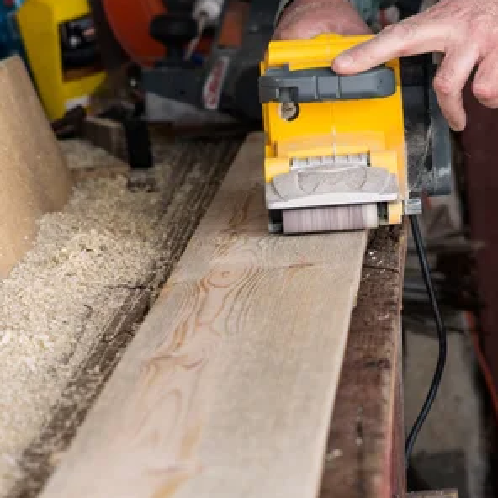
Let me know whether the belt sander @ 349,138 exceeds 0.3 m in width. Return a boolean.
false
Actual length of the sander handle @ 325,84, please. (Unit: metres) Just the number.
0.11
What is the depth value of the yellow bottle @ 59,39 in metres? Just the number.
1.94
